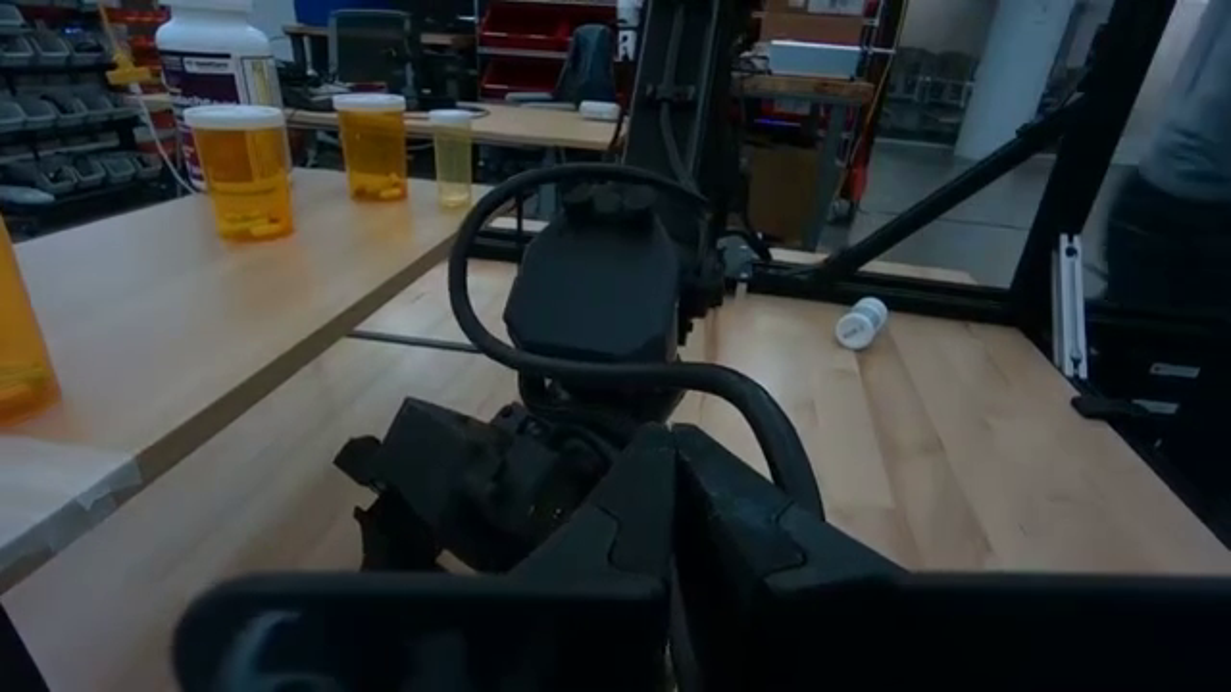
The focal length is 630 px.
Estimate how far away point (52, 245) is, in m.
0.315
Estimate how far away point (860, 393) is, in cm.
53.7
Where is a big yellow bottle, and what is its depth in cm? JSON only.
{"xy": [31, 400], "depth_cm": 19.1}
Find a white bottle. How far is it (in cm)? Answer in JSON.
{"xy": [220, 66], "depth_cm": 38.5}
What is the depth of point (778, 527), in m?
0.069
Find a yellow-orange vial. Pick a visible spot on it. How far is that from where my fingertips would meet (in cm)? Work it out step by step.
Where the fingertips would meet: pixel (677, 461), depth: about 11.0 cm
Yellow-orange vial: pixel (237, 131), depth: about 31.5 cm
Ahead = object depth - fingertip depth = 31.5 - 11.0 = 20.5 cm
Right of the fingertips: about -20.5 cm
Down from the fingertips: about -13.2 cm
Straight-line distance = sqrt(ahead^2 + right^2 + down^2) = sqrt(20.5^2 + (-20.5)^2 + (-13.2)^2) = 31.9 cm
